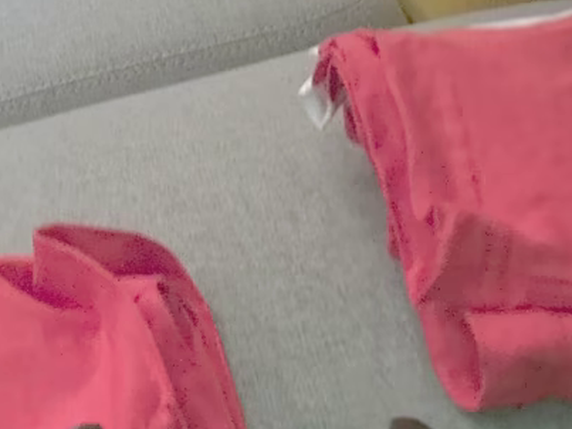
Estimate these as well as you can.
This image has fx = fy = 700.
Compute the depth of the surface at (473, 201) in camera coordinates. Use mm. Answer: 162 mm.
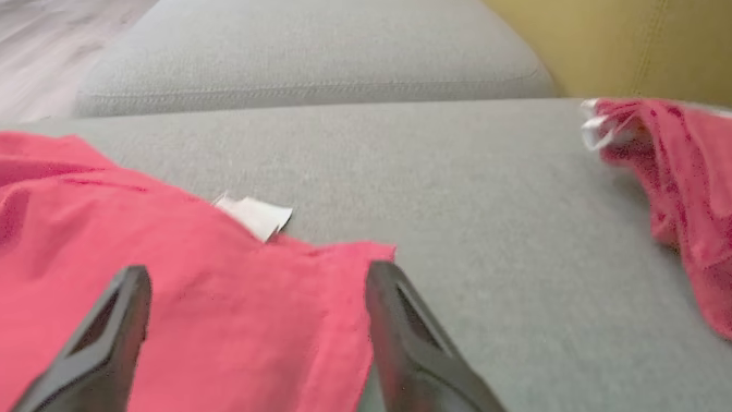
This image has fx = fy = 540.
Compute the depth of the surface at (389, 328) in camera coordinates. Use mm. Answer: 92 mm.
